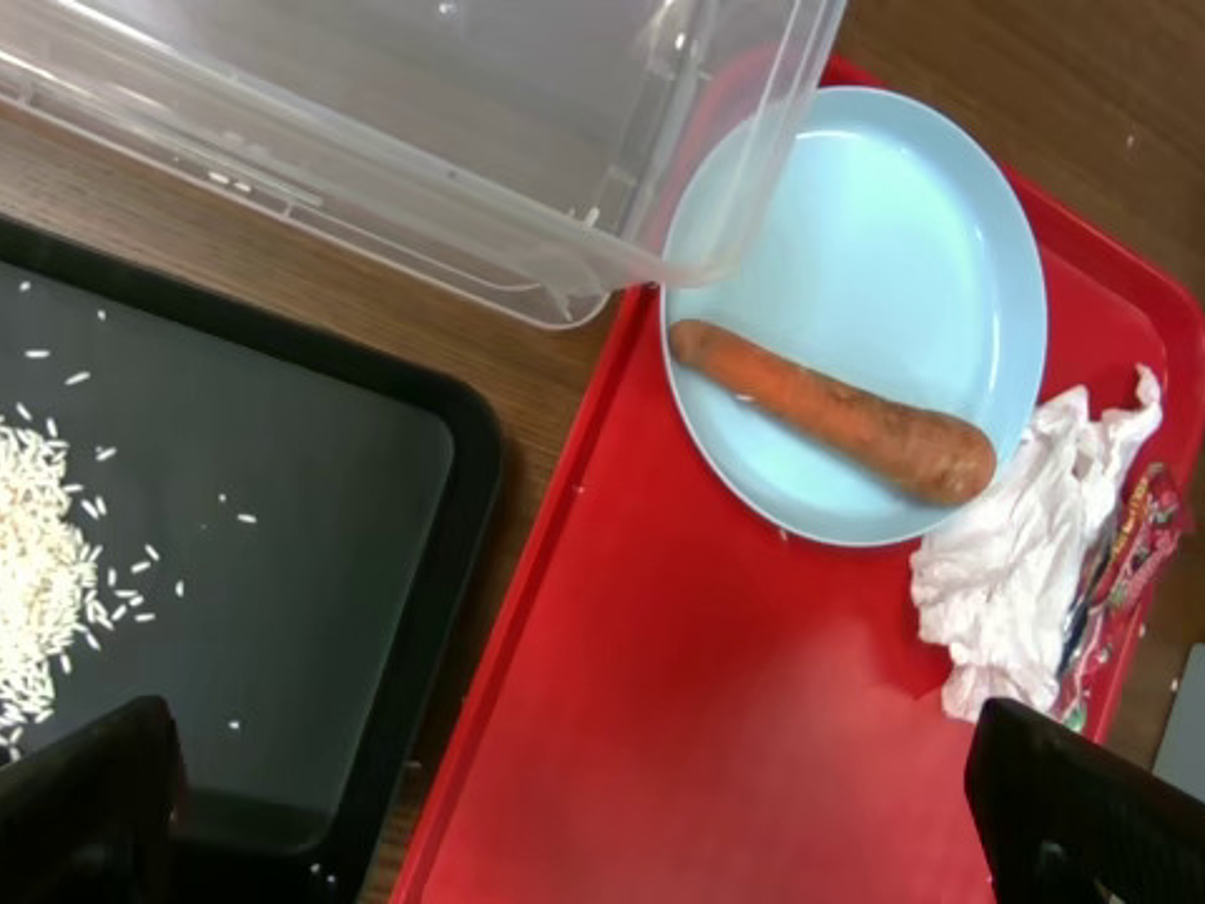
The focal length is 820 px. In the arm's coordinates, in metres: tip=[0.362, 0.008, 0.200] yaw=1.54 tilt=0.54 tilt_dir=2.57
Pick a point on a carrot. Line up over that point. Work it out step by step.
Carrot: pixel (922, 450)
Where the gripper would land: (408, 547)
Error right in the image ≈ 0.194 m
Error up in the image ≈ 0.037 m
Image right, in the arm's axes = (cos(yaw), sin(yaw)) = (cos(1.54), sin(1.54)) = (0.031, 1.000)
Image up, in the arm's axes = (-sin(yaw), cos(yaw)) = (-1.000, 0.031)
Move = error right × image right + error up × image up = 0.194 × (0.031, 1.000) + 0.037 × (-1.000, 0.031) = (-0.031, 0.195) m
Goal = tip + move = (0.362, 0.008) + (-0.031, 0.195) = (0.331, 0.203) m
Length of the move = √((-0.031)² + 0.195²) = 0.197 m
Lined up to begin with (within 0.02 m)? 0.197 ≥ 0.02, so no
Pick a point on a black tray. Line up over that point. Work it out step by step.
Black tray: pixel (247, 410)
Where the gripper would land: (408, 547)
Error right in the image ≈ -0.055 m
Error up in the image ≈ 0.048 m
Image right, in the arm's axes = (cos(yaw), sin(yaw)) = (cos(1.54), sin(1.54)) = (0.031, 1.000)
Image up, in the arm's axes = (-sin(yaw), cos(yaw)) = (-1.000, 0.031)
Move = error right × image right + error up × image up = -0.055 × (0.031, 1.000) + 0.048 × (-1.000, 0.031) = (-0.050, -0.054) m
Goal = tip + move = (0.362, 0.008) + (-0.050, -0.054) = (0.312, -0.046) m
Length of the move = √((-0.050)² + (-0.054)²) = 0.074 m
Lined up to begin with (within 0.02 m)? 0.074 ≥ 0.02, so no
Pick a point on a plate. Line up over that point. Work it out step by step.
Plate: pixel (884, 290)
Where the gripper would land: (408, 547)
Error right in the image ≈ 0.200 m
Error up in the image ≈ 0.107 m
Image right, in the arm's axes = (cos(yaw), sin(yaw)) = (cos(1.54), sin(1.54)) = (0.031, 1.000)
Image up, in the arm's axes = (-sin(yaw), cos(yaw)) = (-1.000, 0.031)
Move = error right × image right + error up × image up = 0.200 × (0.031, 1.000) + 0.107 × (-1.000, 0.031) = (-0.101, 0.203) m
Goal = tip + move = (0.362, 0.008) + (-0.101, 0.203) = (0.261, 0.211) m
Length of the move = √((-0.101)² + 0.203²) = 0.227 m
Lined up to begin with (within 0.02 m)? 0.227 ≥ 0.02, so no
